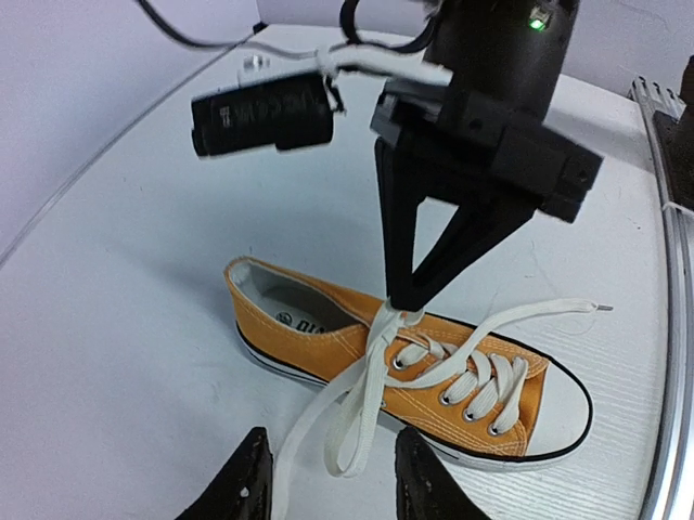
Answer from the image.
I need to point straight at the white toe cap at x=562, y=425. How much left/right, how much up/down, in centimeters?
Right 12.7 centimeters, down 7.4 centimeters
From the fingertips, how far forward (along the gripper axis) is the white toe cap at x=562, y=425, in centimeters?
Approximately 4.8 centimeters
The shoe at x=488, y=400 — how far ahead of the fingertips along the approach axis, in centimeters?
Approximately 6.3 centimeters
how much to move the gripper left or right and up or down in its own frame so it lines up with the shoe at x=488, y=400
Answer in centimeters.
Right 8.0 centimeters, down 6.0 centimeters
